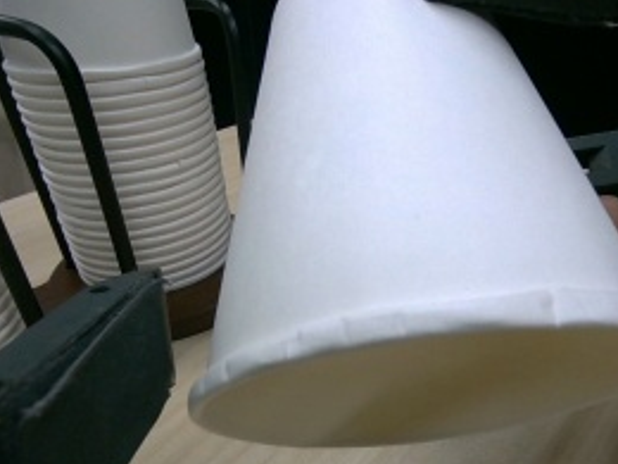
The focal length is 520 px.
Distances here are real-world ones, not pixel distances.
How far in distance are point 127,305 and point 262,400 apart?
3.0 centimetres

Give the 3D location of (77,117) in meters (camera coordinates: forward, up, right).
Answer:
(0.186, 0.038, -0.077)

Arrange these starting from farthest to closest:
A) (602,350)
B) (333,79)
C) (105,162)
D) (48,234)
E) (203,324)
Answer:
(48,234) > (203,324) > (105,162) > (333,79) > (602,350)

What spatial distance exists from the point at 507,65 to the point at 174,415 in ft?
0.55

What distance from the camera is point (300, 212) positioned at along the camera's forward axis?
0.07m

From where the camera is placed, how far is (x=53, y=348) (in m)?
0.08

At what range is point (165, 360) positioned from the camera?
0.10 m

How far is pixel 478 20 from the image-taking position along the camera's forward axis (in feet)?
0.28

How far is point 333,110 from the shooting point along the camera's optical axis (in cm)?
7.3

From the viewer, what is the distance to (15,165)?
1647 millimetres

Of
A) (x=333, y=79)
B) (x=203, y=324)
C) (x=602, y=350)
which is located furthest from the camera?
(x=203, y=324)

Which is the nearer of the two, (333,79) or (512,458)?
(333,79)

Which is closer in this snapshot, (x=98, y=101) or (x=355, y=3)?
(x=355, y=3)

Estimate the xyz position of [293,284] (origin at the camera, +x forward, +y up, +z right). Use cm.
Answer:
(6.1, -0.6, -0.2)

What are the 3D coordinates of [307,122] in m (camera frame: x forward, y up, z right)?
(0.075, 0.016, 0.000)

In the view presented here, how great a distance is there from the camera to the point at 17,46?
0.655 feet

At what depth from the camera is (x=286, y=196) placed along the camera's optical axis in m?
0.07

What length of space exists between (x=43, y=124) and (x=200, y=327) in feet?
0.33

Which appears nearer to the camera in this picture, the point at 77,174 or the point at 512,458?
the point at 512,458

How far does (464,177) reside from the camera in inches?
2.39

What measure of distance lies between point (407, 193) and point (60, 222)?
0.22 meters

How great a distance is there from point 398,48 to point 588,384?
0.06m
